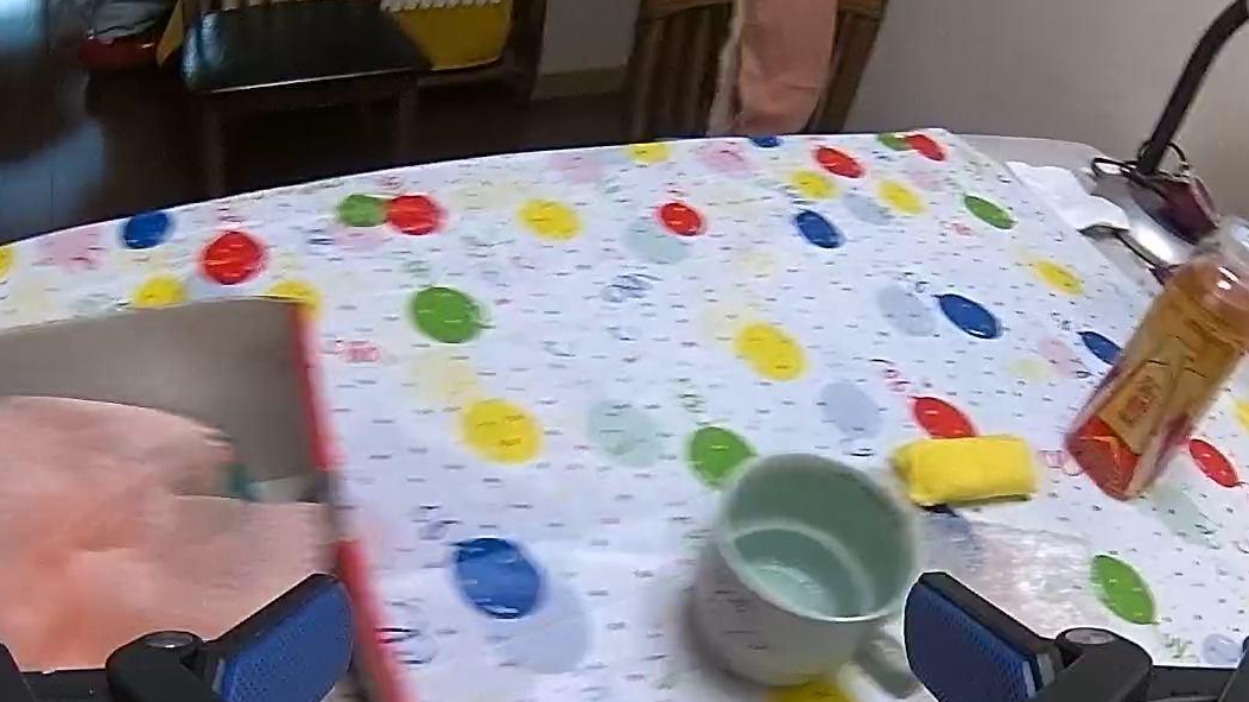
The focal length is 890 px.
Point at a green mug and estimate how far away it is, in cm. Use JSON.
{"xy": [806, 567], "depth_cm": 39.2}
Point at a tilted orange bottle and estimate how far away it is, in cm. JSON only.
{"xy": [1174, 377], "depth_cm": 44.0}
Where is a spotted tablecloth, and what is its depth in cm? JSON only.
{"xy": [640, 317], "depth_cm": 53.6}
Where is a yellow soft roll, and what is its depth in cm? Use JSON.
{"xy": [967, 472], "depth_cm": 46.1}
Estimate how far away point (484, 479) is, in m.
0.424
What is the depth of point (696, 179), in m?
0.669
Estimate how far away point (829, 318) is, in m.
0.572
